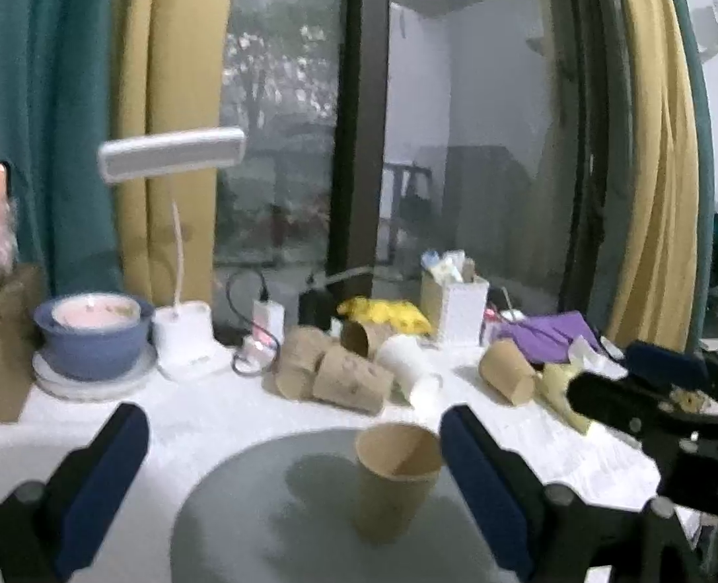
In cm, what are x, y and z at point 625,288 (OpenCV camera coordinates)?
(83.1, -1.6, 105.1)

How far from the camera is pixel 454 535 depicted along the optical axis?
0.295 m

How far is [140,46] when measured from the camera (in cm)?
38.4

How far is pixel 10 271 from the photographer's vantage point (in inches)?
14.66

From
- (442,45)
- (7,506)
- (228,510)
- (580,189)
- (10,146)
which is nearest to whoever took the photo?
(7,506)

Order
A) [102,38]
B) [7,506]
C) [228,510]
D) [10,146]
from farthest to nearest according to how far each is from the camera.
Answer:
[10,146], [102,38], [228,510], [7,506]

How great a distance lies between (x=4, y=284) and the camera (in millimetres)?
348

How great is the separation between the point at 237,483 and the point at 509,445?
0.310m

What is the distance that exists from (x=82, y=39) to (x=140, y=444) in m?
0.515

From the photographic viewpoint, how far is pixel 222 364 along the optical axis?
0.543 metres

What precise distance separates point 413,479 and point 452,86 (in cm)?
83.2

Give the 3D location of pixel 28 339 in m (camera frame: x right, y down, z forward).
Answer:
(-0.410, 0.060, 0.380)

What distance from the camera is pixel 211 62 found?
44.6 centimetres

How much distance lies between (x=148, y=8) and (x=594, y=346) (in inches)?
34.81

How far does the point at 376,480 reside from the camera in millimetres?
257

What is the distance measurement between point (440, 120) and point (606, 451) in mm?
710

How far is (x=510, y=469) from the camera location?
0.282ft

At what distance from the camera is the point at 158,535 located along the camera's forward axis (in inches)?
9.65

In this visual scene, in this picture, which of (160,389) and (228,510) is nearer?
(228,510)

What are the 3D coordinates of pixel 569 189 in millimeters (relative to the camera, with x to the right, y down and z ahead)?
(706, -334, 1183)

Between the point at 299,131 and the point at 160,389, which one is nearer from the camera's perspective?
the point at 160,389

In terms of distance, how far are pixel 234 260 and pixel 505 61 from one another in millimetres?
845

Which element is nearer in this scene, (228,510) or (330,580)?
(330,580)
